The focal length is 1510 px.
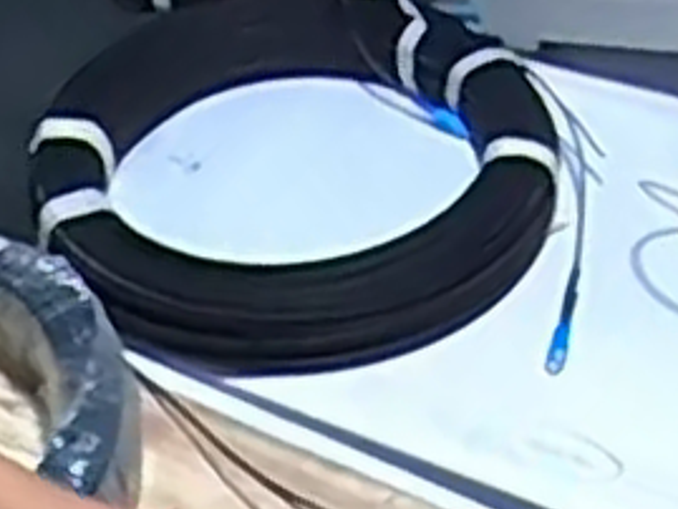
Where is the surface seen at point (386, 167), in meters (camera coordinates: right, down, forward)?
(0.033, -0.059, 1.025)

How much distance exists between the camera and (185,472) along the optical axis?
2.551ft

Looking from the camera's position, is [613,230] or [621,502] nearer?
[621,502]

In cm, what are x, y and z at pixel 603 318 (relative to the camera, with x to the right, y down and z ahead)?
(15.4, 3.7, 87.6)

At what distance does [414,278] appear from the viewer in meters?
0.859

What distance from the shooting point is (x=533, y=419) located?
2.714ft

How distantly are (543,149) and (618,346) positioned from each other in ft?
0.463

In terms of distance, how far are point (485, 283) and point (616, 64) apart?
268 millimetres

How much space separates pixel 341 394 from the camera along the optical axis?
0.841m

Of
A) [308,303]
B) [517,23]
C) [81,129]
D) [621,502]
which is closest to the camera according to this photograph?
[621,502]

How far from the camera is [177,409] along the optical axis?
0.816 metres

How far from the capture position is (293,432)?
81.7cm

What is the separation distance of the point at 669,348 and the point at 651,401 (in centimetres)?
4.4

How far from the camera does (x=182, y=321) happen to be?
0.874m

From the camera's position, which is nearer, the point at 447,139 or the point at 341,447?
the point at 341,447

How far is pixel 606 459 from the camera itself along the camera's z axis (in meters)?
0.805

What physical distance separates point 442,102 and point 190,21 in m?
0.189

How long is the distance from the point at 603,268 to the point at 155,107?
1.163 ft

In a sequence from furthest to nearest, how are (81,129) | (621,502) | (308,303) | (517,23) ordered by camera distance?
(517,23), (81,129), (308,303), (621,502)

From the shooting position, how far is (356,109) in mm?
1044

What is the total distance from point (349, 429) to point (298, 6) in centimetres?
35.8

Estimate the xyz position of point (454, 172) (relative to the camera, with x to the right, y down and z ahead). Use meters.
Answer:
(0.078, -0.055, 1.011)
